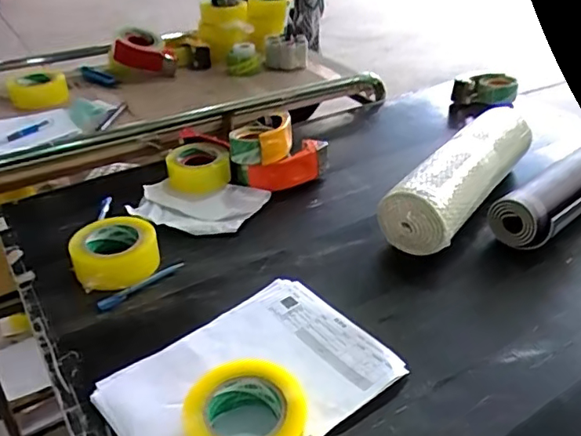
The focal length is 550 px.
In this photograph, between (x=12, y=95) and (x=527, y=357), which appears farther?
(x=12, y=95)

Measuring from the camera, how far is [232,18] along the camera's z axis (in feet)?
4.790

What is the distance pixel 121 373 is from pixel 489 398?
433 mm

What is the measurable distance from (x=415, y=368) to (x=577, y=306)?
10.60 inches

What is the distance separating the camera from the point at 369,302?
29.87 inches

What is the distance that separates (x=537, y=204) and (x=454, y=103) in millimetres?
568

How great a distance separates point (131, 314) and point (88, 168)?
0.468 meters

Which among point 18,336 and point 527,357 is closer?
point 527,357

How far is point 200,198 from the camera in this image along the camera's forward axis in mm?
999

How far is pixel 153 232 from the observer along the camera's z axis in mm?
831

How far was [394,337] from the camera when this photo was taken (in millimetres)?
706

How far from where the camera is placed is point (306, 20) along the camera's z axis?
2007mm

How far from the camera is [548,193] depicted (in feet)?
2.873

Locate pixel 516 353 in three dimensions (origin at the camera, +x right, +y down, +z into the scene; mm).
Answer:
(283, 169, 687)

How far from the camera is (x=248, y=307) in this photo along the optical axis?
74.4 centimetres

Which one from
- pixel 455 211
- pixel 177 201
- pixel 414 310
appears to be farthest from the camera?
pixel 177 201

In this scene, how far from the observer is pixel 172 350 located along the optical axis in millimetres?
685

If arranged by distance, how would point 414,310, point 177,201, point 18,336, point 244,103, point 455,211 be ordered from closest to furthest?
point 414,310 → point 455,211 → point 177,201 → point 244,103 → point 18,336

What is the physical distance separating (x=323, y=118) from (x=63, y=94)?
1.975ft

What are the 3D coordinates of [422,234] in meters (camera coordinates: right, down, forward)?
(0.194, 0.025, 0.808)

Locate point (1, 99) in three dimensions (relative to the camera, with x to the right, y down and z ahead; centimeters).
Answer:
(-69.3, -28.3, 131.8)

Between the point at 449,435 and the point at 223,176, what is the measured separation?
23.85 inches

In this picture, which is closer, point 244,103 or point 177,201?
point 177,201
